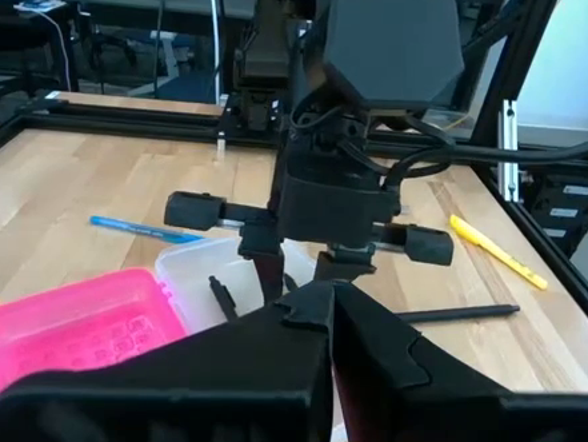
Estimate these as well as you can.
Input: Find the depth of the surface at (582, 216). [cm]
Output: It's 75.1 cm away.
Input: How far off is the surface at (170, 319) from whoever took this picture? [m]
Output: About 0.342 m.
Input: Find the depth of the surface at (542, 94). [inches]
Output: 121.0 in or so.
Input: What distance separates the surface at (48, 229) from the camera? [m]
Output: The depth is 0.454 m.
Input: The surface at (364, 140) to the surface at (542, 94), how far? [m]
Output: About 3.389 m, straight-line.
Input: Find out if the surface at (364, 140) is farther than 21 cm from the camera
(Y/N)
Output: Y
